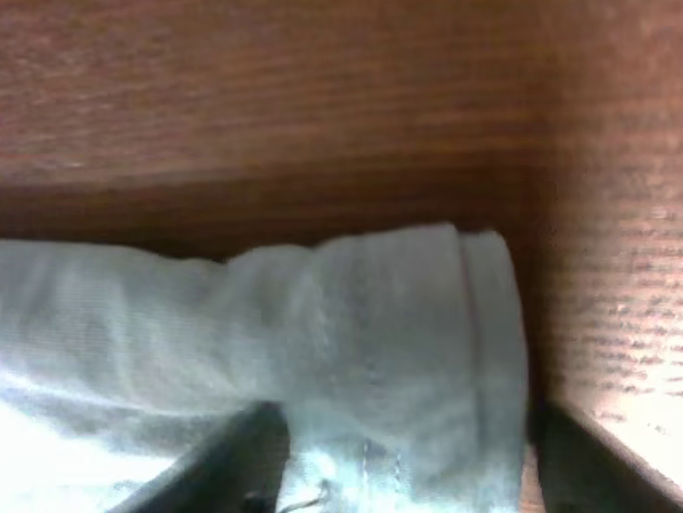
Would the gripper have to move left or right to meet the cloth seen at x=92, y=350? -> Left
